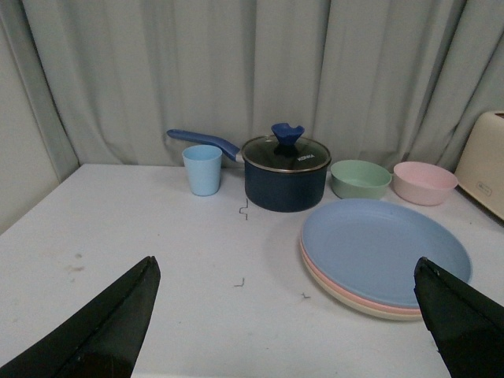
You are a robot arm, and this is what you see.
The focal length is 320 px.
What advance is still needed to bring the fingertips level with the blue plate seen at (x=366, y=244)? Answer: It's 306 millimeters.
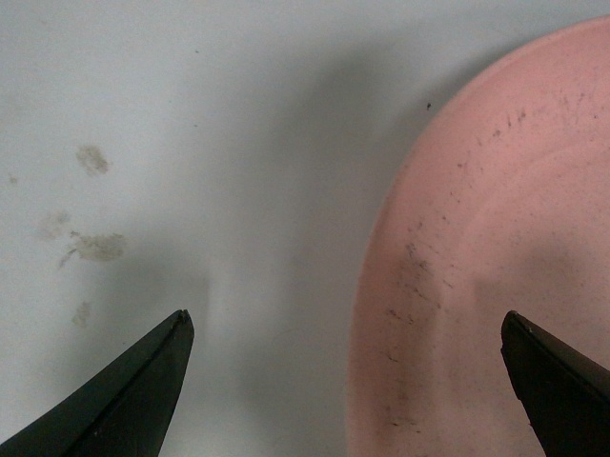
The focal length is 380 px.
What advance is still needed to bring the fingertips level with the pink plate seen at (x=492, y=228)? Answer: It's 29 millimeters.
